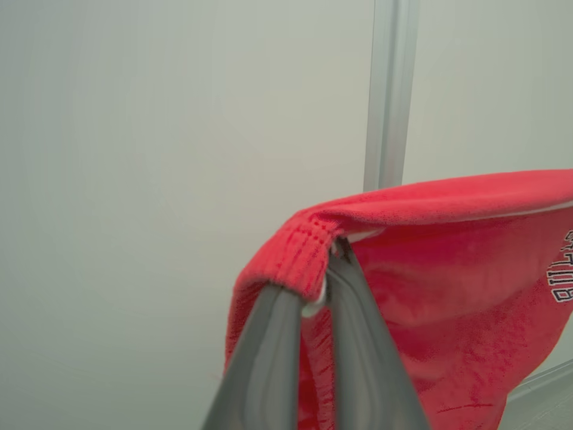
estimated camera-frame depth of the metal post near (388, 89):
15 inches
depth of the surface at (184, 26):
12 inches
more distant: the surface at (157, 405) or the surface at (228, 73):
The surface at (157, 405)
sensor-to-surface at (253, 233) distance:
16 inches
